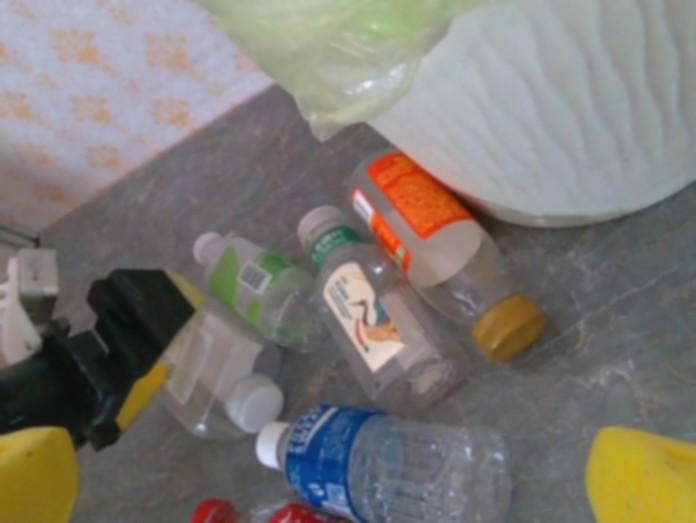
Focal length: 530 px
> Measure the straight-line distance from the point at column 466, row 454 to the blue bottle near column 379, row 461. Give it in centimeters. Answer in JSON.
{"answer_cm": 4.7}
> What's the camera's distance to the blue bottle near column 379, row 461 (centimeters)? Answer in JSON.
{"answer_cm": 28.6}
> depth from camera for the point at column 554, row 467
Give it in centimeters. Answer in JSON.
{"answer_cm": 29.3}
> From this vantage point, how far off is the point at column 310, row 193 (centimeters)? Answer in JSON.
{"answer_cm": 48.5}
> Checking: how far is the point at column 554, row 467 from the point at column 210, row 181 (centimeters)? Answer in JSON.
{"answer_cm": 44.7}
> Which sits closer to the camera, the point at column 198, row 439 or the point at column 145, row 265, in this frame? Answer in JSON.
{"answer": "point at column 198, row 439"}
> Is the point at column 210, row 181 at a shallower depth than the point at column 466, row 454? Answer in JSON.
{"answer": false}
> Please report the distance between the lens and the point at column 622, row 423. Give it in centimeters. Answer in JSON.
{"answer_cm": 28.2}
